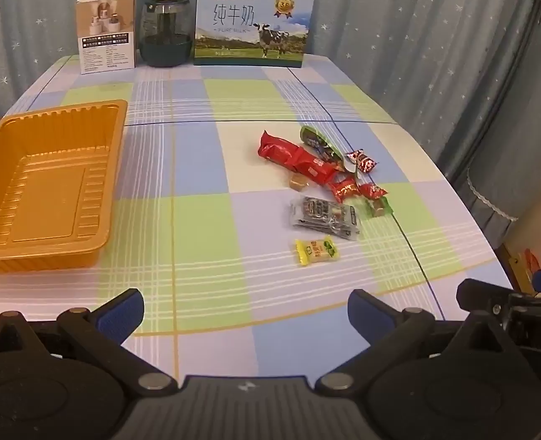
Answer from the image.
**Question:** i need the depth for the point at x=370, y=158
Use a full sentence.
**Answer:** From the viewpoint of this photo, the point at x=370, y=158 is 50.2 centimeters away.

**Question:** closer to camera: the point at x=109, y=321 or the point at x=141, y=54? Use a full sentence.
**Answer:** Looking at the point at x=109, y=321 and the point at x=141, y=54, what sits nearer the lens is the point at x=109, y=321.

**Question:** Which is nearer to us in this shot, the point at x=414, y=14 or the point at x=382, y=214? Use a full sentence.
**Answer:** Of the point at x=382, y=214 and the point at x=414, y=14, the one nearer the lens is the point at x=382, y=214.

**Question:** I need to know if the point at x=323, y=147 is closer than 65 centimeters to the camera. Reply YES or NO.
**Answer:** YES.

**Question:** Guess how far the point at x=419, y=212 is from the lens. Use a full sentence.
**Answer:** From the lens, the point at x=419, y=212 is about 43.0 centimeters away.

